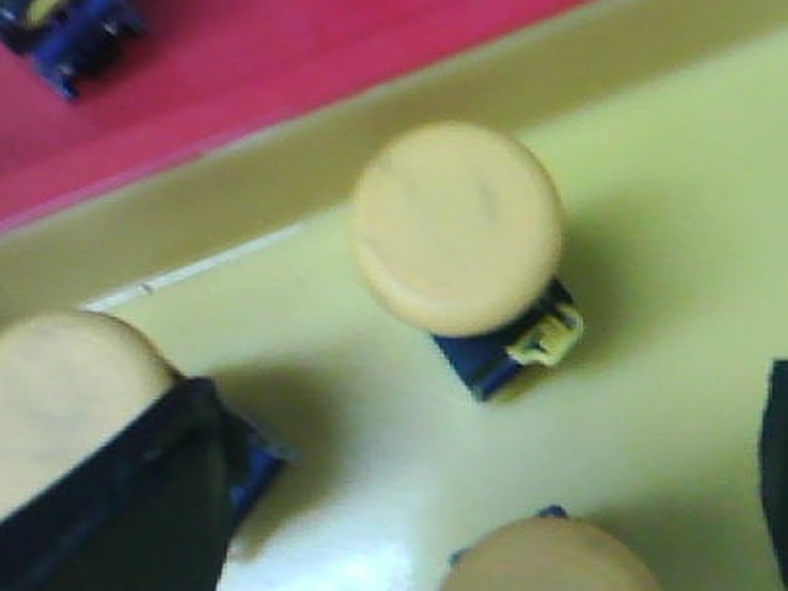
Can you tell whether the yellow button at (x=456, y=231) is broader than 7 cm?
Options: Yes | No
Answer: No
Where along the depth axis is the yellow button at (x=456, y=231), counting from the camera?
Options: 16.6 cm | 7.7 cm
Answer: 16.6 cm
